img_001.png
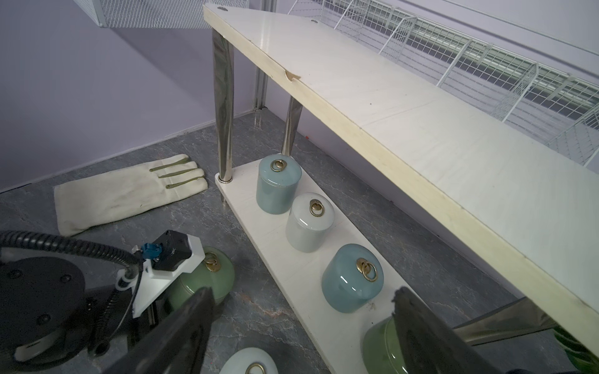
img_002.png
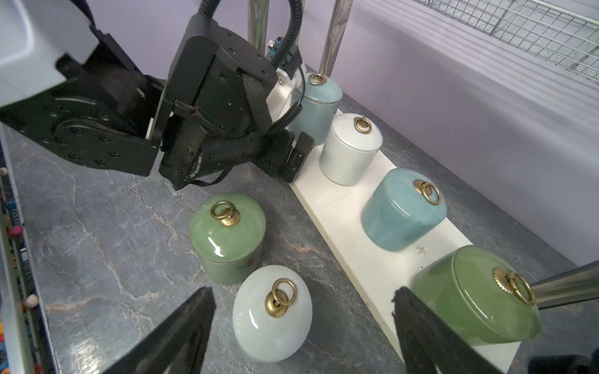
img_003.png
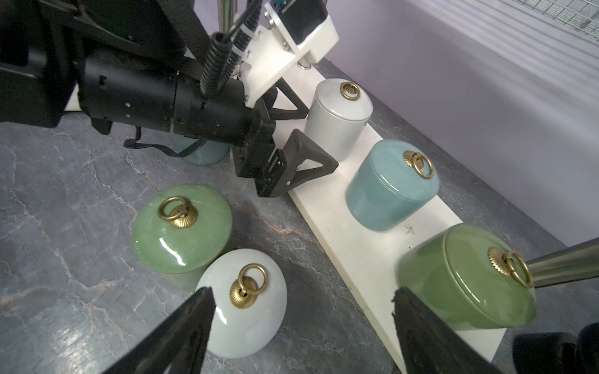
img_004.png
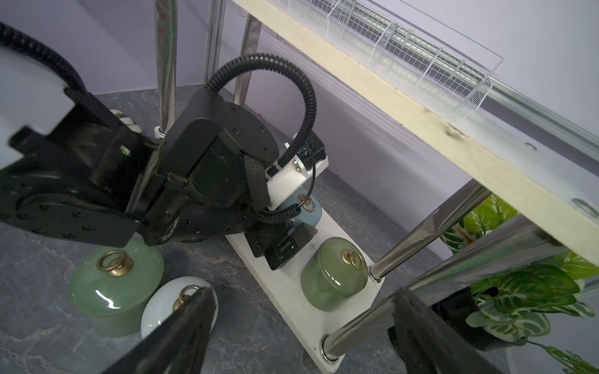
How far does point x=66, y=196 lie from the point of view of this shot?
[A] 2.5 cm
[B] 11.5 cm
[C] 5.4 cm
B
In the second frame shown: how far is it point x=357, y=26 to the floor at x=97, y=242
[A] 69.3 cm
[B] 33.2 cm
A
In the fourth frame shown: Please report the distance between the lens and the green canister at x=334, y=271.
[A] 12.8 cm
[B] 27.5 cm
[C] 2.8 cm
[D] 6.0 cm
B
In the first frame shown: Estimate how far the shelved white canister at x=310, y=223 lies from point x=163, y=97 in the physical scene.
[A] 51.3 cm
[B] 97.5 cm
A
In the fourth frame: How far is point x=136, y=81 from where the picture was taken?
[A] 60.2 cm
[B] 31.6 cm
A
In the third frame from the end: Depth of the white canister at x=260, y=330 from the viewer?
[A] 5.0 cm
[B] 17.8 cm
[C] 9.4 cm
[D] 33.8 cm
B
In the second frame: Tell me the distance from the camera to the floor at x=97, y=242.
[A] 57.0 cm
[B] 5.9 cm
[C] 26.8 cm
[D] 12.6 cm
C
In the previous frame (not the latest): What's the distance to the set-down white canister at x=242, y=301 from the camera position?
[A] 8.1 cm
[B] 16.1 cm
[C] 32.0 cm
B
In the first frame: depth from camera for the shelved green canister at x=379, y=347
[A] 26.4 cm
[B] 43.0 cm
A
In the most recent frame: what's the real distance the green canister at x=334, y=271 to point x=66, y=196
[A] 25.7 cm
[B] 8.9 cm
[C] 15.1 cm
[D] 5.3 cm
A
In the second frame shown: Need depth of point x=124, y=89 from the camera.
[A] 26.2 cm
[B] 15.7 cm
B
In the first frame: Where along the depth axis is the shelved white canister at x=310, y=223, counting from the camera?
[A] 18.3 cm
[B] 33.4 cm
B
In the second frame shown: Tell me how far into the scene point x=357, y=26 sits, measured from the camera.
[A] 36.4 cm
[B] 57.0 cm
B
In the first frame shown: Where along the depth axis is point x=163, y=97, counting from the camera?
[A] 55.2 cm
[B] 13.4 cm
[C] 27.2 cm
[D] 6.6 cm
A
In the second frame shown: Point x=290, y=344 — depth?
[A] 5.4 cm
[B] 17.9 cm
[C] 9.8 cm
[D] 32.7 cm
B
